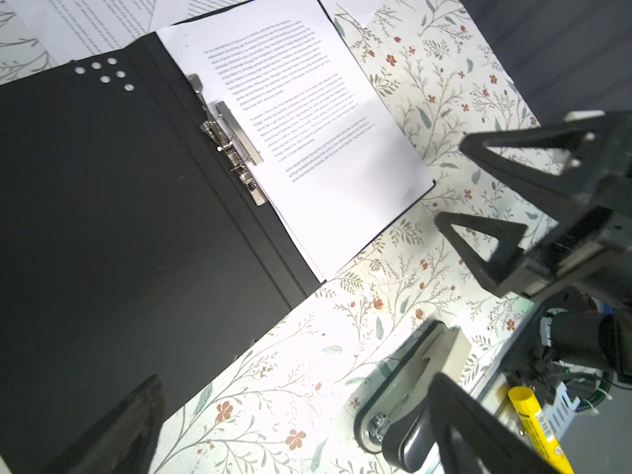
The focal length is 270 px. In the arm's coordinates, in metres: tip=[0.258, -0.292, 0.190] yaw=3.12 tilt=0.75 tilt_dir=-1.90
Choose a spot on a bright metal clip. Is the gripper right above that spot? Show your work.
Bright metal clip: at (233, 143)
Where the gripper would land: (244, 338)
Offset right in the picture ≈ -0.021 m
Offset up in the picture ≈ 0.185 m
Picture right, in the arm's axes = (cos(yaw), sin(yaw)) = (cos(3.12), sin(3.12)) = (-1.000, 0.022)
Picture up, in the arm's axes = (-sin(yaw), cos(yaw)) = (-0.022, -1.000)
Move = offset right × picture right + offset up × picture up = -0.021 × (-1.000, 0.022) + 0.185 × (-0.022, -1.000) = (0.017, -0.185) m
Goal = tip + move = (0.258, -0.292) + (0.017, -0.185) = (0.275, -0.477) m
Length of the move = √(0.017² + (-0.185)²) = 0.186 m
Lined up (within 0.02 m)? 0.186 ≥ 0.02, so no
